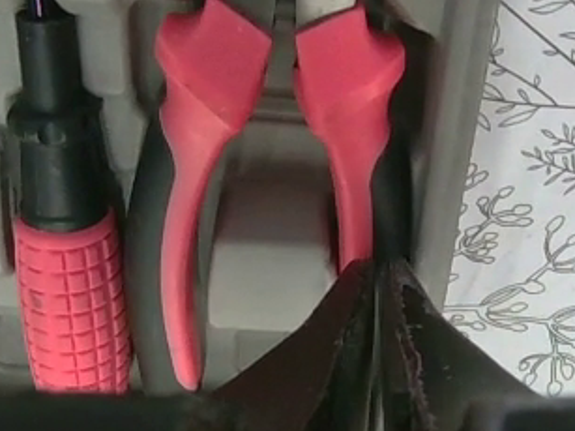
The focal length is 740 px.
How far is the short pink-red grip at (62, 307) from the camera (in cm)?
14.9
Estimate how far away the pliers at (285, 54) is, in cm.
13.2
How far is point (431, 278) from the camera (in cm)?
15.5
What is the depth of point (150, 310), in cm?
15.6
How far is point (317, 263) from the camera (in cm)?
15.4
